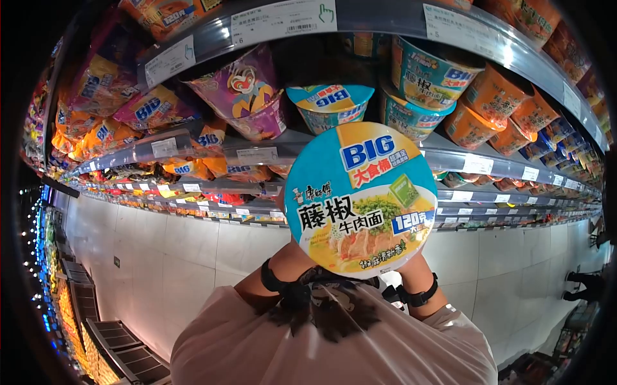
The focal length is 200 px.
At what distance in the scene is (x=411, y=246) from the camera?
17.1cm

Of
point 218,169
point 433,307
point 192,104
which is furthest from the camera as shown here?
point 218,169

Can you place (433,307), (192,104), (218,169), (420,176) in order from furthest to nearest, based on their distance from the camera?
(218,169) > (433,307) > (192,104) > (420,176)

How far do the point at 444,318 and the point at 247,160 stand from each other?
53.2cm

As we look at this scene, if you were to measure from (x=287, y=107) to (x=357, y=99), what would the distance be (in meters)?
0.141

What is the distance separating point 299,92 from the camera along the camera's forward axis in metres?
0.283

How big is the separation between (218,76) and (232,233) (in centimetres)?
160.4

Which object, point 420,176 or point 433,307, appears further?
point 433,307

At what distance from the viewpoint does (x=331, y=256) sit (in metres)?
0.173

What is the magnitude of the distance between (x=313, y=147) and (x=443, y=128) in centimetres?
30.8

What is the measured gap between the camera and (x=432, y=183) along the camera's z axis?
172 millimetres

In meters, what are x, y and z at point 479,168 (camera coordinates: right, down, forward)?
(0.374, -0.063, 0.338)

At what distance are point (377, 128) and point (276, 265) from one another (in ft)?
0.874

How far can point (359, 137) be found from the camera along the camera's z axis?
0.175 m

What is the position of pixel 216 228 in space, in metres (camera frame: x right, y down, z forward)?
(-0.895, 0.292, 1.577)

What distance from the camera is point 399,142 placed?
17.4 centimetres

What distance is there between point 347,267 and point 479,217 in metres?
1.436

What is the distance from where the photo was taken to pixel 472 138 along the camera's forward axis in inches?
11.31

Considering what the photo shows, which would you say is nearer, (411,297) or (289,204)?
(289,204)

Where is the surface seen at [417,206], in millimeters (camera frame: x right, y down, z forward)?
(95, 11, 171)

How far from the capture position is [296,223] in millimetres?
175

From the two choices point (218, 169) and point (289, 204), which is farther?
point (218, 169)

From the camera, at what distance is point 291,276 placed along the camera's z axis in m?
0.314
